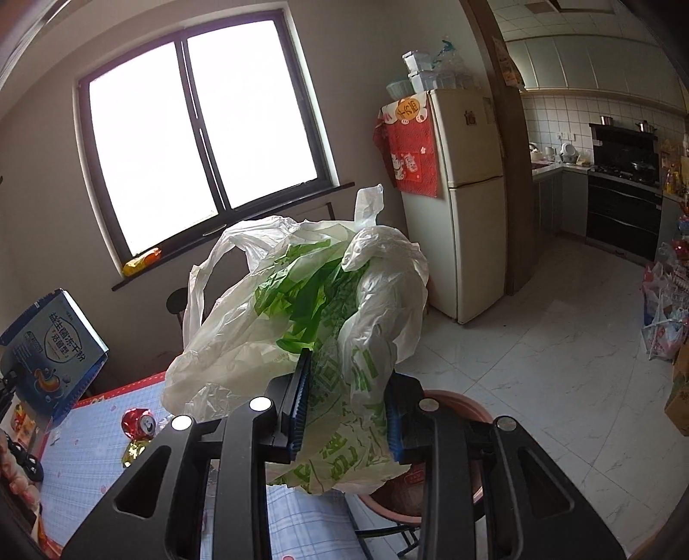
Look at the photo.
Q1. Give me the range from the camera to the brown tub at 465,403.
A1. 413 millimeters.

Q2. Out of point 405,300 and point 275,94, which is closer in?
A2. Point 405,300.

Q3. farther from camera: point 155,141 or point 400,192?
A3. Point 400,192.

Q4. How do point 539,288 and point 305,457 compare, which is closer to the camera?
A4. Point 305,457.

